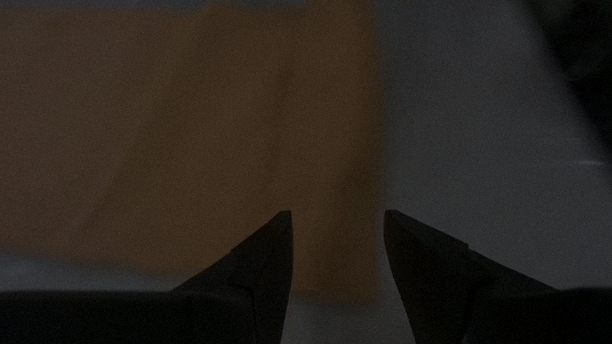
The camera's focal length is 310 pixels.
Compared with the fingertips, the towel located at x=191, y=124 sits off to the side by 0.10 m left.
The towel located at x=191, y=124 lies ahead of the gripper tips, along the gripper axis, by 0.13 m.
